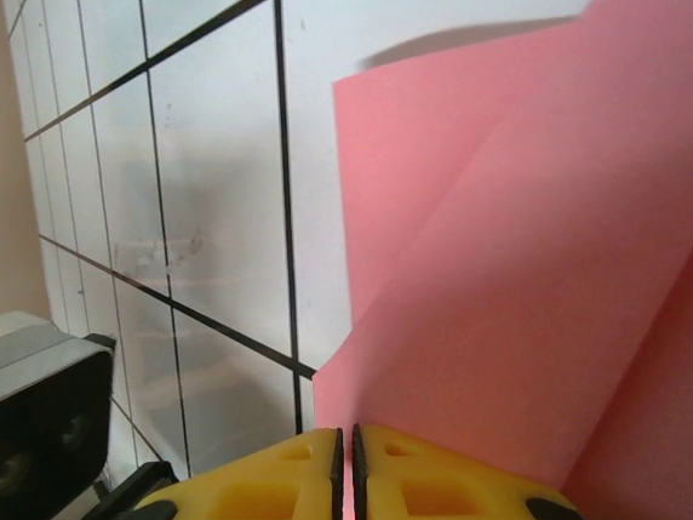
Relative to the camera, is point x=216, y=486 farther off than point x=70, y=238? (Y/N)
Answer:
N
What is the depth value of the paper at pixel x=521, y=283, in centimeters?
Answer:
7.2 centimetres
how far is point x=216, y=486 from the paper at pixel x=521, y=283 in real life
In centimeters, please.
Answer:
5.3 centimetres
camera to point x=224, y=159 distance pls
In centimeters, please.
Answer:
15.3 centimetres
